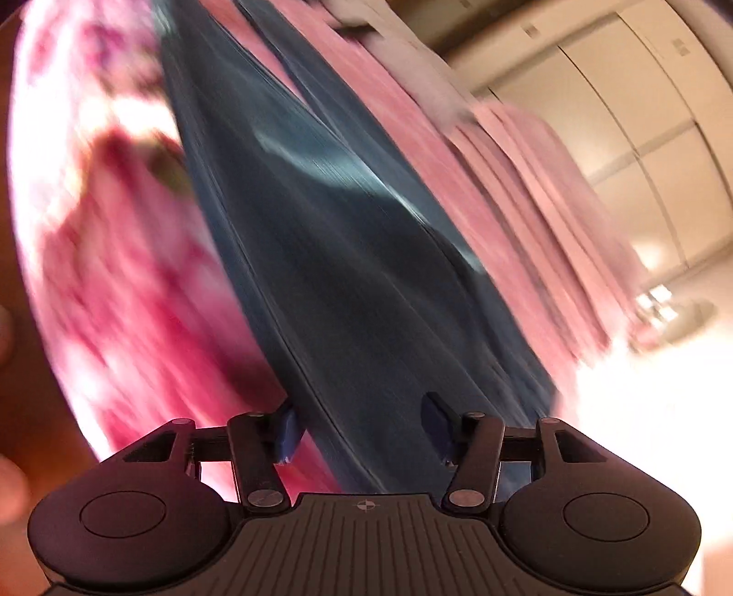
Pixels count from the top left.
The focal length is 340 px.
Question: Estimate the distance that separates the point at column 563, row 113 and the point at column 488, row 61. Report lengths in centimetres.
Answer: The distance of the point at column 563, row 113 from the point at column 488, row 61 is about 63.8 cm.

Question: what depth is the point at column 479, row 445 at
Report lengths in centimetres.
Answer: The estimated depth of the point at column 479, row 445 from the camera is 7.6 cm.

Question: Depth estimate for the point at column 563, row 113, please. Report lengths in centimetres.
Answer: The point at column 563, row 113 is at a depth of 173.7 cm.

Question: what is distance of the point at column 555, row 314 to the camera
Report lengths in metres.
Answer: Seen from the camera, the point at column 555, row 314 lies at a depth of 0.813 m.

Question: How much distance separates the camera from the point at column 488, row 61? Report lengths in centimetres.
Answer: The point at column 488, row 61 has a depth from the camera of 177.3 cm.

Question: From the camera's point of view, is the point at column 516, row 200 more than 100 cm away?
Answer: no

